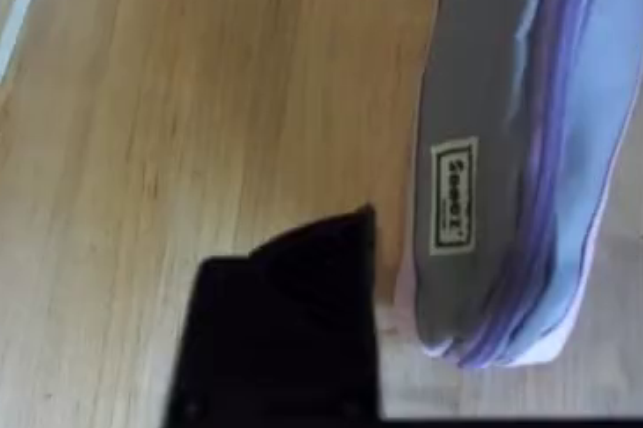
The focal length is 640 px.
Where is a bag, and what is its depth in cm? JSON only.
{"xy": [525, 104], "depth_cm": 19.0}
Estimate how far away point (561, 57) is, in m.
0.187
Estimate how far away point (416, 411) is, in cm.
26.7
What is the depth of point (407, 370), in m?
0.271
